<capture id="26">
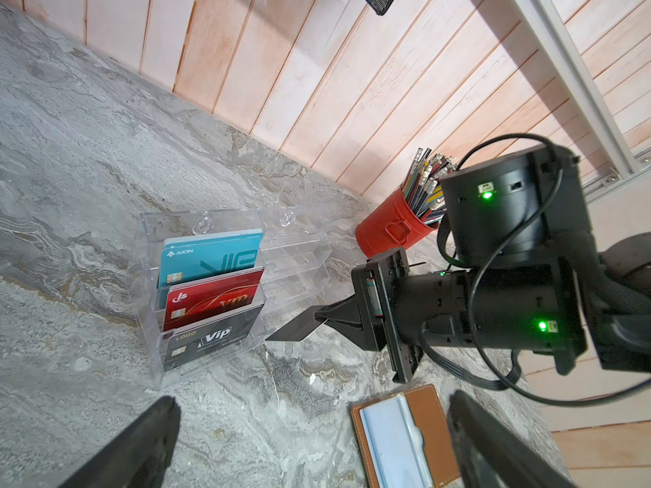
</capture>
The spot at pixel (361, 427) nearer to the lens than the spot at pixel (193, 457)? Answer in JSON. {"result": false}
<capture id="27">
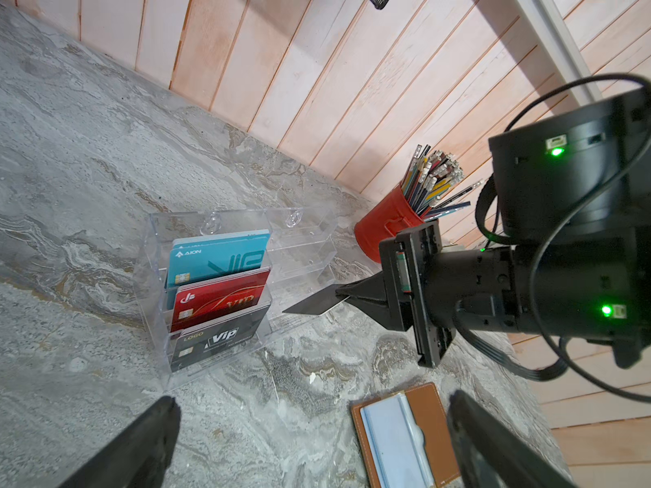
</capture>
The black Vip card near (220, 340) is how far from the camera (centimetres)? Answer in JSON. {"result_cm": 24.6}
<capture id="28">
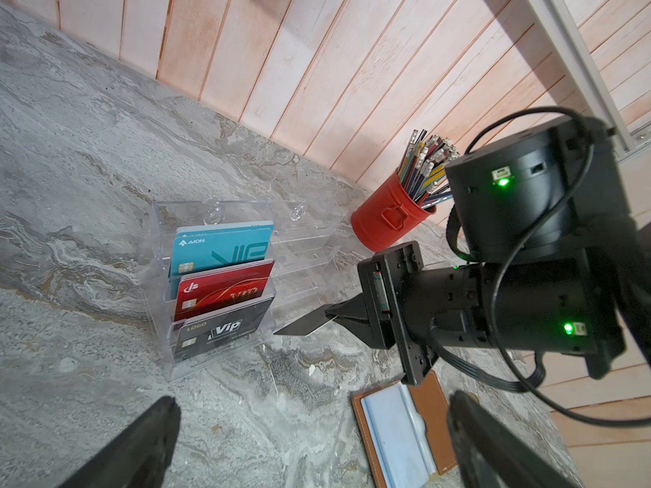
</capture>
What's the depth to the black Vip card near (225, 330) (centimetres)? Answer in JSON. {"result_cm": 24.6}
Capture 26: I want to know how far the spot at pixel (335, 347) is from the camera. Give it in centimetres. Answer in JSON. {"result_cm": 36.1}
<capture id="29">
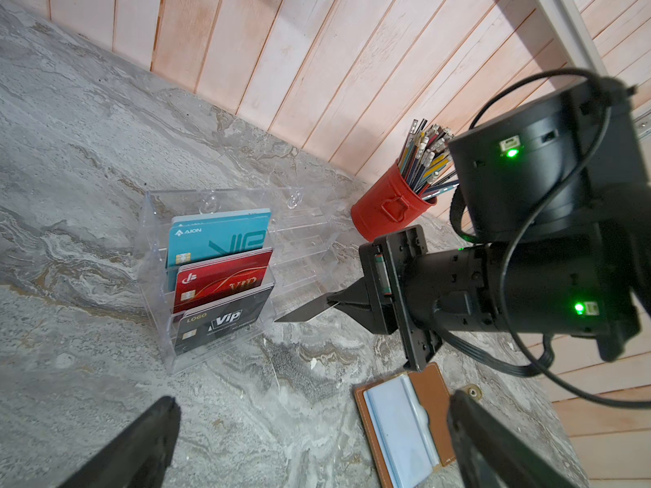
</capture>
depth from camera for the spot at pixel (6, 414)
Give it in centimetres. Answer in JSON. {"result_cm": 15.6}
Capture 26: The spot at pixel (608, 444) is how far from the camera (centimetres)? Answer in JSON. {"result_cm": 58.6}
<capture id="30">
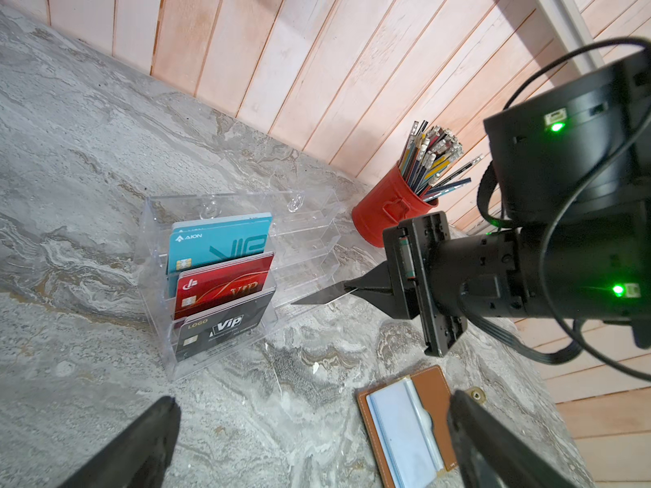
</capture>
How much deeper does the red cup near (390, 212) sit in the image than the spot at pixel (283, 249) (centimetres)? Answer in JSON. {"result_cm": 9.4}
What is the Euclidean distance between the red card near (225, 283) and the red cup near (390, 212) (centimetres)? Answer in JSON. {"result_cm": 31.1}
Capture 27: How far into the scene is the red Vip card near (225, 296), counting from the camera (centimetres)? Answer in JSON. {"result_cm": 23.3}
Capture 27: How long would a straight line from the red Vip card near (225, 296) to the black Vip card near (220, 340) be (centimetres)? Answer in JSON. {"result_cm": 4.4}
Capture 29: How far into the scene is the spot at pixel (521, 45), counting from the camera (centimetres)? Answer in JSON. {"result_cm": 50.8}
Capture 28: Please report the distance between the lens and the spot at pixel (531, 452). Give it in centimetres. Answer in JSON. {"result_cm": 6.7}
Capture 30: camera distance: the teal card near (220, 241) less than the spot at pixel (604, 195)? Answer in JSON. {"result": false}
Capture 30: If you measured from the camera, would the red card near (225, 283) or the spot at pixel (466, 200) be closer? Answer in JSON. {"result": "red card near (225, 283)"}
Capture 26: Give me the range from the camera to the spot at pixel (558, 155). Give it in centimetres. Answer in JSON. {"result_cm": 15.3}
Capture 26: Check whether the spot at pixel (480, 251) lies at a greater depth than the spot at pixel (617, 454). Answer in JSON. {"result": false}
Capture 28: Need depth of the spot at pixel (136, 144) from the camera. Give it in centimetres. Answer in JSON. {"result_cm": 32.0}
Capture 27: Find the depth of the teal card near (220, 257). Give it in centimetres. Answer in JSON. {"result_cm": 22.3}
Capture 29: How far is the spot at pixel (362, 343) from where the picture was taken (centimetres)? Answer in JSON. {"result_cm": 36.6}
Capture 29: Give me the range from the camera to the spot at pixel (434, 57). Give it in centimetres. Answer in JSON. {"result_cm": 49.5}
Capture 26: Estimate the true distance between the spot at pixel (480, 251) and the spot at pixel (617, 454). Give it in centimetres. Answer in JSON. {"result_cm": 74.4}
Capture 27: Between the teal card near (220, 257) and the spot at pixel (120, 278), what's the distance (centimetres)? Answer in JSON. {"result_cm": 10.5}
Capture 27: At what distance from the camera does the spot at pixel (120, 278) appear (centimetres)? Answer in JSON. {"result_cm": 24.2}
